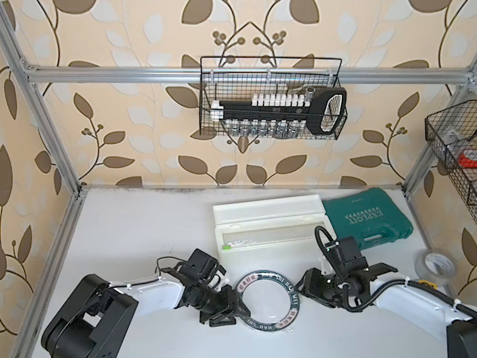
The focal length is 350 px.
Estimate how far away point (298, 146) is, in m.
1.137
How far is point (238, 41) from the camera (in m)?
0.881
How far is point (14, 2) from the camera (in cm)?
82.2
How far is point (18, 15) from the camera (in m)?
0.849
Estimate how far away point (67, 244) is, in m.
1.107
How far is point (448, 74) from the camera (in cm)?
91.2
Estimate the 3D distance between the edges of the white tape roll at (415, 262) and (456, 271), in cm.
11.4
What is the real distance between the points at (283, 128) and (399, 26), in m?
0.369
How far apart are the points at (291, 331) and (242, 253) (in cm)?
24.3
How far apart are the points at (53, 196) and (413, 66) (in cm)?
114.0
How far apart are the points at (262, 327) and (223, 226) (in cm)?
30.7
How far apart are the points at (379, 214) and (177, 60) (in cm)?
74.7
